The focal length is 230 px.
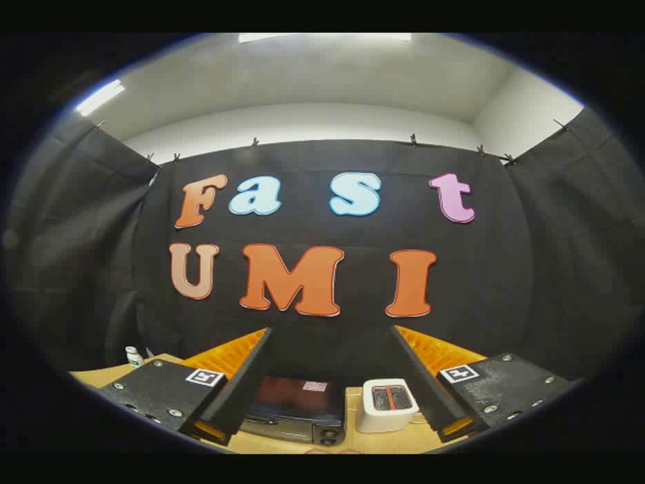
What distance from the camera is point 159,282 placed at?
945 mm

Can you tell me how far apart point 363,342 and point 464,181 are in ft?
2.868

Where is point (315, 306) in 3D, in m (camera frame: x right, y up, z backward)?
(-0.026, -0.264, -0.783)

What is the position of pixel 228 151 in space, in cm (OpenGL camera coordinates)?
(-49.4, 54.8, -102.7)

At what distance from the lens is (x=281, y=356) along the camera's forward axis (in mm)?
761

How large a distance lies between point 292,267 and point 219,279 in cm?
33.2

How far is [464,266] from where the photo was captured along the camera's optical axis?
2.410ft

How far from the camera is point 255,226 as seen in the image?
0.896m

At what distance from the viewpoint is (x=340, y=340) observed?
74.4 cm

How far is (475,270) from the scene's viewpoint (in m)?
0.724

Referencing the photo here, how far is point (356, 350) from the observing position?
0.727m

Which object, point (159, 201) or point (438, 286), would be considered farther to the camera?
point (159, 201)

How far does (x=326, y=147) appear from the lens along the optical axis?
3.079 feet

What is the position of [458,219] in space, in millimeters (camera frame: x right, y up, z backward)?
(542, 111, -781)

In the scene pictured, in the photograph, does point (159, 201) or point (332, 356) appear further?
point (159, 201)

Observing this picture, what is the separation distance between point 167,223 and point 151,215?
0.592ft

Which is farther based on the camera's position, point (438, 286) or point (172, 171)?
point (172, 171)

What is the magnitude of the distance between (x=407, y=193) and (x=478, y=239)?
36.5 centimetres

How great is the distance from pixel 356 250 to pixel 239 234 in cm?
48.2

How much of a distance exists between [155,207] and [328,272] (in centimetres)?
110.7

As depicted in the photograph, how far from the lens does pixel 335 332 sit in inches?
29.68
